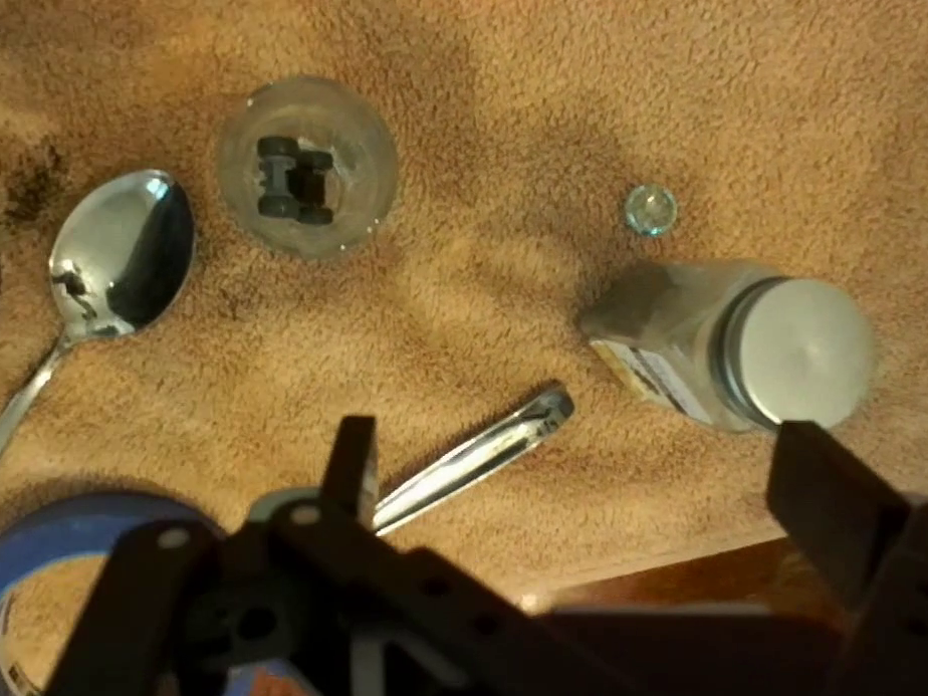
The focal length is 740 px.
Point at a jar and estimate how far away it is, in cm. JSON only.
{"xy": [736, 342], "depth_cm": 19.5}
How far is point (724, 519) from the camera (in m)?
0.320
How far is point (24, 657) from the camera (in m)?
0.278
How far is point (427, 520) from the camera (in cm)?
29.6
